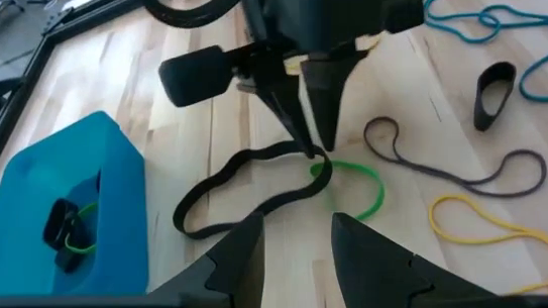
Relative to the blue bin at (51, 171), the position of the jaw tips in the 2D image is lower.
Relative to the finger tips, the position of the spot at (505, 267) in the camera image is lower.
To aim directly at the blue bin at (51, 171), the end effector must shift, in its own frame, down.
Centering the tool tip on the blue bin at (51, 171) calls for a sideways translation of 254 millimeters left.
